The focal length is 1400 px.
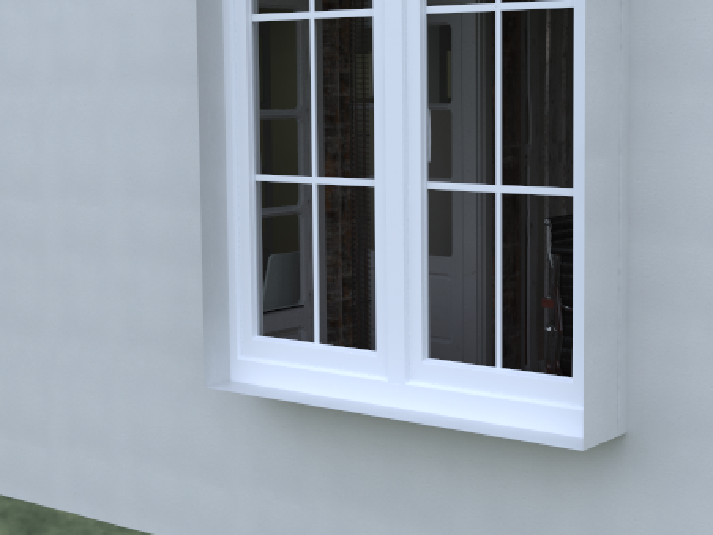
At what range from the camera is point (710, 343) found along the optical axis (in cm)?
394

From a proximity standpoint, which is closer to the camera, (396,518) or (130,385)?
(396,518)

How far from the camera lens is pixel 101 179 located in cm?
550

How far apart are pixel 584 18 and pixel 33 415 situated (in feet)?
10.2

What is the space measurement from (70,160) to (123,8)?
2.20 ft

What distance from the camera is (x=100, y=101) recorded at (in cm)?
546

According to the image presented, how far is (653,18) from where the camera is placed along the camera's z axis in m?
3.94

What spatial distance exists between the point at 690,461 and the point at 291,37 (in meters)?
3.00

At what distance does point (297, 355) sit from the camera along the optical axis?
4.79 m

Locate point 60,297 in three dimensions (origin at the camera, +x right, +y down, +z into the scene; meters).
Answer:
(-1.19, 0.12, 5.73)

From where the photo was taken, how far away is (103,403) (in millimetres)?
5632

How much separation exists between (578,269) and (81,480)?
2.60 m

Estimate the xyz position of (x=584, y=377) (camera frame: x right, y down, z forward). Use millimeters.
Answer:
(644, 312, 3923)

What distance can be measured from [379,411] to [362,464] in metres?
0.41

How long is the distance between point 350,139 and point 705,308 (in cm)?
289

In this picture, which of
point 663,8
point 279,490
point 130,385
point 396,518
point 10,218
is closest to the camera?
point 663,8

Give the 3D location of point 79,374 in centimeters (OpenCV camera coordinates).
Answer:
(-111, 43, 571)

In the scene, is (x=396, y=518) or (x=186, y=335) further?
(x=186, y=335)

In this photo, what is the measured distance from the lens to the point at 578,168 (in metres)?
4.02

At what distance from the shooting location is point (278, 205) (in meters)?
6.25

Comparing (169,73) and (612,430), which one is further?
(169,73)

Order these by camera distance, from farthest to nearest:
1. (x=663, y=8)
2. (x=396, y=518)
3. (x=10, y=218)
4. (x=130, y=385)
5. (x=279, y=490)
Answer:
(x=10, y=218) > (x=130, y=385) > (x=279, y=490) > (x=396, y=518) > (x=663, y=8)

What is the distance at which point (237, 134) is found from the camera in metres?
4.86
